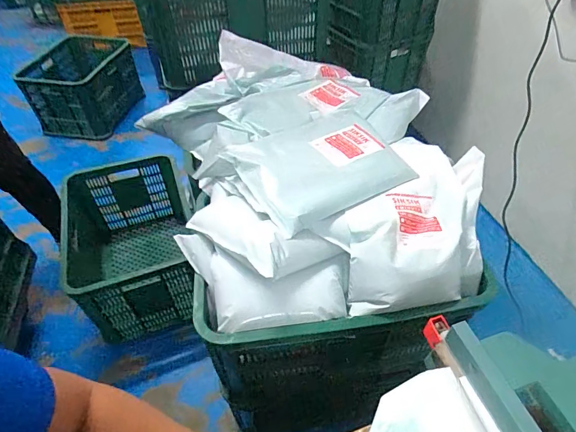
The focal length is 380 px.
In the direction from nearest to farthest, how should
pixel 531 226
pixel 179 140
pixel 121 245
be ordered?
1. pixel 179 140
2. pixel 531 226
3. pixel 121 245

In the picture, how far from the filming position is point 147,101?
6.865ft

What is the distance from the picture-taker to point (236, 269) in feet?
2.070

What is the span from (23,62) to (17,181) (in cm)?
171.4

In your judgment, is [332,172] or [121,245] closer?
[332,172]

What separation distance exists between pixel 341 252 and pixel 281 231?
4.93 inches

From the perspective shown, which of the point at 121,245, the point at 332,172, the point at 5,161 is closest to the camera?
the point at 332,172

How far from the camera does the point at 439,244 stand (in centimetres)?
61.6

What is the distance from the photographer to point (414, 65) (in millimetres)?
1444

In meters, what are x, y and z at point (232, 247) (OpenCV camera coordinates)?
(-0.086, 0.050, 0.601)

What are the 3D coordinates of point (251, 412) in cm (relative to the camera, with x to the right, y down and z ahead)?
(-7.4, 40.4, 78.0)

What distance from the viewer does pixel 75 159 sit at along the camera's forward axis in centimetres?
173.7

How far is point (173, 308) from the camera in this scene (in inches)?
45.79

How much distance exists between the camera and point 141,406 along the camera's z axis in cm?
36.8

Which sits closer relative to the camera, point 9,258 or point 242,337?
point 242,337

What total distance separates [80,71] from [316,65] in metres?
1.551

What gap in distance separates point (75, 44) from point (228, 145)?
1.829 meters

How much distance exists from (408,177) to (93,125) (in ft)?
5.188

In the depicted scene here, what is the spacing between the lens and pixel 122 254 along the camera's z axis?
4.762 ft

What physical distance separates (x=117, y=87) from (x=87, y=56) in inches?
7.49

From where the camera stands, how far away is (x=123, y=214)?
4.617ft

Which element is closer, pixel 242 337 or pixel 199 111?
pixel 242 337

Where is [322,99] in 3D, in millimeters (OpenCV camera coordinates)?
(82, -269, 864)
